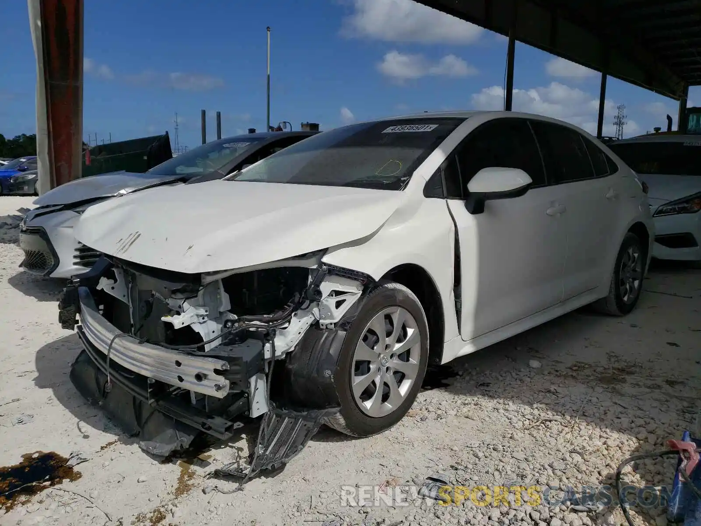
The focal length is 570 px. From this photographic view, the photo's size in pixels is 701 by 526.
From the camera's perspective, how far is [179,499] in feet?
7.98

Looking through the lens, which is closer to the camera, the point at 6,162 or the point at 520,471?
the point at 520,471

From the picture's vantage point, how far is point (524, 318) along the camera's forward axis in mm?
3717

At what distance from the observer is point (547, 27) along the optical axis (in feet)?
41.4

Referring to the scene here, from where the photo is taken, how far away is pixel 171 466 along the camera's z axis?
2688 millimetres

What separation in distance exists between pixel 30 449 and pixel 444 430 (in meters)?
2.09

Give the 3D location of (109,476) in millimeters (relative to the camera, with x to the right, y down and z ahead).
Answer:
(-1095, 970, 2600)

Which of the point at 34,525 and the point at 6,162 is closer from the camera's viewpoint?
the point at 34,525

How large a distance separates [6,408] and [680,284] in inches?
244

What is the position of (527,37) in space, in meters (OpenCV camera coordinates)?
(3.72, -4.74, 12.02)

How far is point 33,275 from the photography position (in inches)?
241

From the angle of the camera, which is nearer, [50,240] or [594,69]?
[50,240]

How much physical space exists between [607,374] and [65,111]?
30.5 feet

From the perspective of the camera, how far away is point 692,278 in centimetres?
640

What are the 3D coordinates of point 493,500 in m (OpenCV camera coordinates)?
(0.59, 0.98, 2.37)

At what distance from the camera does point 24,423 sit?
311 centimetres

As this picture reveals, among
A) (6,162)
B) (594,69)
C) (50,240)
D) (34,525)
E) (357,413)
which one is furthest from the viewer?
(6,162)

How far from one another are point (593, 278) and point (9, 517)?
3981 mm

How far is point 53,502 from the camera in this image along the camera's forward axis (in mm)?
2412

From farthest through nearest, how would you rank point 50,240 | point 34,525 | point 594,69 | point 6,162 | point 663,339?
point 6,162 > point 594,69 > point 50,240 > point 663,339 > point 34,525

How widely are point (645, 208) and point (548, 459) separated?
3182 mm

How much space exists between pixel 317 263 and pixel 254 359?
0.52m

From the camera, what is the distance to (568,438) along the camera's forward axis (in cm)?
285
